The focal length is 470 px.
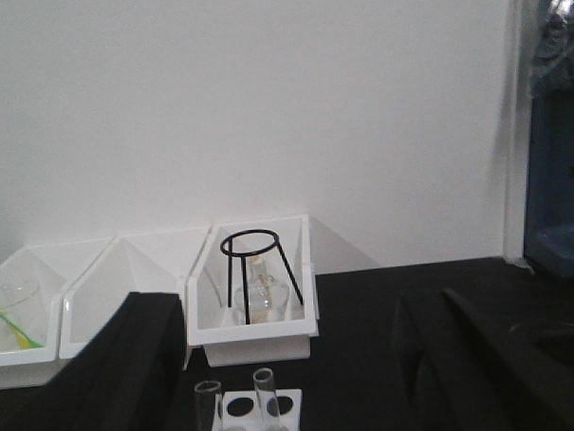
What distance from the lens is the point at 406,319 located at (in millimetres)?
98

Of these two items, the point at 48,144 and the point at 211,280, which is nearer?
the point at 211,280

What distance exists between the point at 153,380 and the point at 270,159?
647mm

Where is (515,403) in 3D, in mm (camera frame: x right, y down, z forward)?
(34, 28, 73)

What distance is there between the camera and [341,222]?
762 mm

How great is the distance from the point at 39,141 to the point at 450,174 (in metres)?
0.631

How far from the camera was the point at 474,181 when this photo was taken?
2.401ft

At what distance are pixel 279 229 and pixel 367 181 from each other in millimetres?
158

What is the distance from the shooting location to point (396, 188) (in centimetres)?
73.8

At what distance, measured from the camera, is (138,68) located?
67.7cm

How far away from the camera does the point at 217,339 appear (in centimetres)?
56.7

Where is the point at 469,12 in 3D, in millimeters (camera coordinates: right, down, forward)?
(250, -279, 643)

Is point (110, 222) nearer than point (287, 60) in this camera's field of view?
No

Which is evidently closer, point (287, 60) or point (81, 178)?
point (287, 60)

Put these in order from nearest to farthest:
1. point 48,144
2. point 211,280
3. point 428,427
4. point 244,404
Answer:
point 428,427
point 244,404
point 211,280
point 48,144

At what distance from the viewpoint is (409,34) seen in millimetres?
654

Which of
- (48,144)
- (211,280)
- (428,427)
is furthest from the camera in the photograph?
(48,144)

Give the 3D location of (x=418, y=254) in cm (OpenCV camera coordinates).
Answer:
(21.7, 6.5, 78.0)

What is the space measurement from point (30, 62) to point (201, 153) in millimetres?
272

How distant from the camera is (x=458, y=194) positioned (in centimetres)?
74.0

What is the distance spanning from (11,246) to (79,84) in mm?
301

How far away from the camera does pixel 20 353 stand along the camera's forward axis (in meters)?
0.582

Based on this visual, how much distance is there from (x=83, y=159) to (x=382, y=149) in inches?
18.17
